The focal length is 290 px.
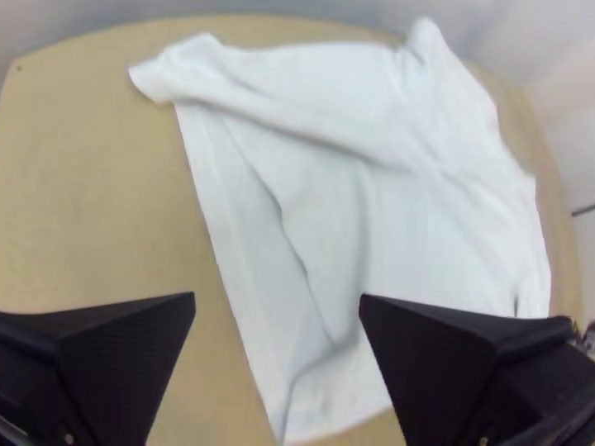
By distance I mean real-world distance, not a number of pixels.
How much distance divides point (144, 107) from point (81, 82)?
0.103 meters

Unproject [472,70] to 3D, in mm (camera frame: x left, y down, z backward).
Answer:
(-401, -342, -487)

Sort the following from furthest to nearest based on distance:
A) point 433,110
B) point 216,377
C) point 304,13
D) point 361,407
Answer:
point 304,13
point 433,110
point 361,407
point 216,377

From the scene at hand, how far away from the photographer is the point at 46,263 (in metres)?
0.183

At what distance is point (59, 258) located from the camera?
0.189 m

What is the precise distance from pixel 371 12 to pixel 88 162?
57.5 centimetres

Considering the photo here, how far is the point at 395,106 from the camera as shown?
13.87 inches

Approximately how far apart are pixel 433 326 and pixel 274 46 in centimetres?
36.3

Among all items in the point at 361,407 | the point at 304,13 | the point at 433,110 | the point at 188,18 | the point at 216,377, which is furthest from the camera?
the point at 304,13

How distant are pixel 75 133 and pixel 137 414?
285mm

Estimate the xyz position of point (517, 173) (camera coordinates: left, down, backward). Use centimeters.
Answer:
(-44.2, -9.9, -43.7)

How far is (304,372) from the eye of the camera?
0.234 meters

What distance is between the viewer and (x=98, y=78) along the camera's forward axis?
237 mm

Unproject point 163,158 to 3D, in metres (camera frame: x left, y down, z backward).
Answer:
(0.125, -0.062, -0.242)

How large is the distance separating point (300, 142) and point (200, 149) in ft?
0.336

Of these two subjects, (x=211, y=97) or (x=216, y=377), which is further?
(x=211, y=97)

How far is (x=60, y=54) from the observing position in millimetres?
225

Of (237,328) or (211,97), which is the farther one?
(211,97)

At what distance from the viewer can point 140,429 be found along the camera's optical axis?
5.7cm

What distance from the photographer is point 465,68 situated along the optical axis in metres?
0.475

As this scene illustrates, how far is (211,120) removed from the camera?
0.265 m

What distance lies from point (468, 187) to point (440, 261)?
0.442ft
